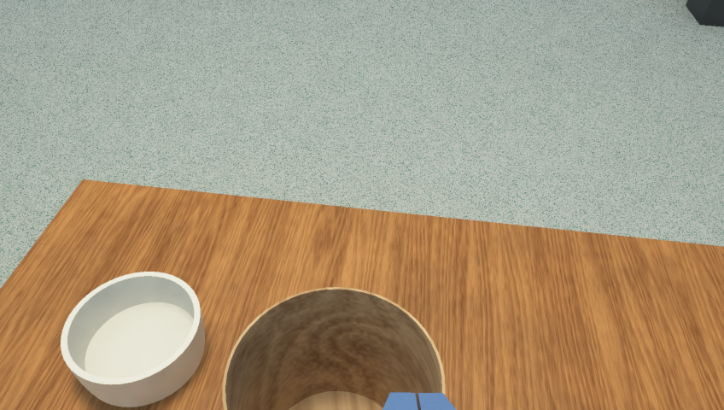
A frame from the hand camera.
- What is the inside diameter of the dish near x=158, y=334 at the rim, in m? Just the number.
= 0.068
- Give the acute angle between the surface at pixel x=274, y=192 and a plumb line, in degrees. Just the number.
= 90
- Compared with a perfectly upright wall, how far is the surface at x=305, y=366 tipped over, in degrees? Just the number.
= 6
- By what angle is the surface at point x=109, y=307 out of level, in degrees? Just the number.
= 85
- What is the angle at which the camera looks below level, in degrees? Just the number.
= 44
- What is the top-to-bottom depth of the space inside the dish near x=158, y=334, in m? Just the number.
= 0.025
